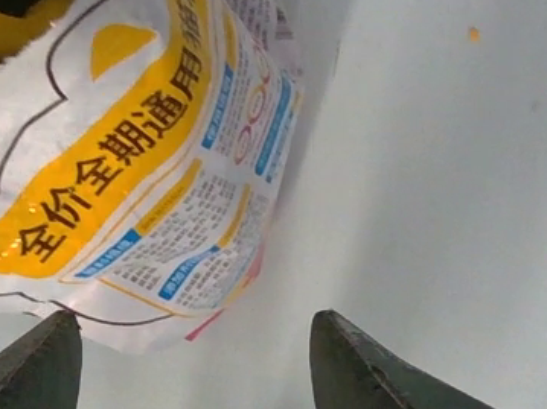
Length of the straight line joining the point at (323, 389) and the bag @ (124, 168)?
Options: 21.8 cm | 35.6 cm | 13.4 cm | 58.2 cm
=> 13.4 cm
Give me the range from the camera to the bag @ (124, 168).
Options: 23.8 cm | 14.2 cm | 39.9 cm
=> 23.8 cm
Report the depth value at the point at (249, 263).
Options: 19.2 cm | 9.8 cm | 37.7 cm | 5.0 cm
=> 37.7 cm
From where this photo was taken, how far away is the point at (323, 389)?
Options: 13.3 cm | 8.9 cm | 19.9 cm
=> 13.3 cm
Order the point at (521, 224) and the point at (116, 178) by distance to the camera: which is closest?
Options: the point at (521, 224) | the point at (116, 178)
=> the point at (116, 178)
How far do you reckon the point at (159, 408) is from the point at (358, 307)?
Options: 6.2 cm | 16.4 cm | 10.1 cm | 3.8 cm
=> 16.4 cm
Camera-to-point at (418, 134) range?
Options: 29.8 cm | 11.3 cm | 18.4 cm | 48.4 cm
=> 48.4 cm
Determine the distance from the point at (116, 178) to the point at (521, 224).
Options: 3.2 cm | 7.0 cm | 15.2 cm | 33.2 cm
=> 33.2 cm
